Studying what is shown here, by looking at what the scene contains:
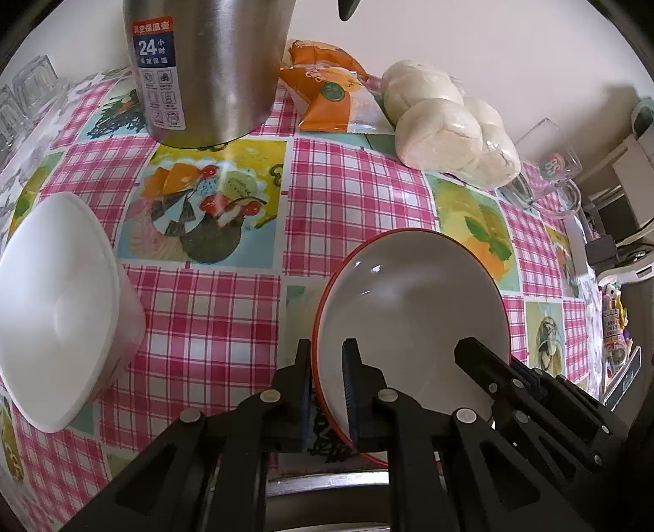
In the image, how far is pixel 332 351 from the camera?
14.1 cm

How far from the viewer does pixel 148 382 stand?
115 millimetres

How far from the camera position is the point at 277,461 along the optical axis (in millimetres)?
120

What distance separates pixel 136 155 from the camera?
16.0 centimetres

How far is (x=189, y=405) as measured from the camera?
0.12 m

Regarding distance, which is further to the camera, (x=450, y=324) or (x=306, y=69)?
(x=306, y=69)

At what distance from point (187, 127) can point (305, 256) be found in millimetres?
136

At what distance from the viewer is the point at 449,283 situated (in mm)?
142

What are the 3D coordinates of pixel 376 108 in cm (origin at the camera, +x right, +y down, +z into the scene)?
(4.5, -14.3, 19.8)

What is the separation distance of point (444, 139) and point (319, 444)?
0.24 m

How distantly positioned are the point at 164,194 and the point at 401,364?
202 mm

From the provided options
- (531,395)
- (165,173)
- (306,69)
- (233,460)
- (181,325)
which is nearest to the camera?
(233,460)

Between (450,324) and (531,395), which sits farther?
(450,324)

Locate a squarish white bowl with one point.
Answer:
[53, 311]

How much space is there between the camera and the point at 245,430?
6.0cm

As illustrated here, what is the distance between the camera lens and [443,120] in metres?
0.17

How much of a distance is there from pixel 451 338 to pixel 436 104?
7.07 inches

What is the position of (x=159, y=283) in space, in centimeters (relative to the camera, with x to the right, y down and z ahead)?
(-10.5, 0.9, 13.6)
